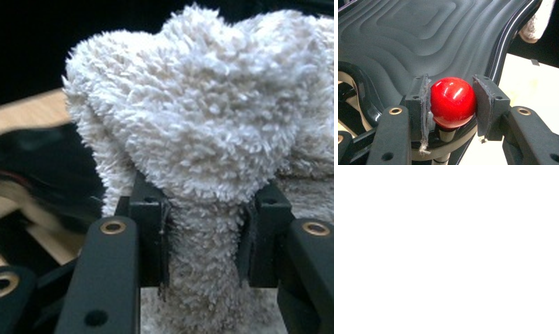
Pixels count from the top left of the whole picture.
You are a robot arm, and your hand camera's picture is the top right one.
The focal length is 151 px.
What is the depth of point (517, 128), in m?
0.062
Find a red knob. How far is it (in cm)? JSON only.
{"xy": [452, 101], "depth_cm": 9.0}
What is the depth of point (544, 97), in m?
0.343
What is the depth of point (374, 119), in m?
0.108
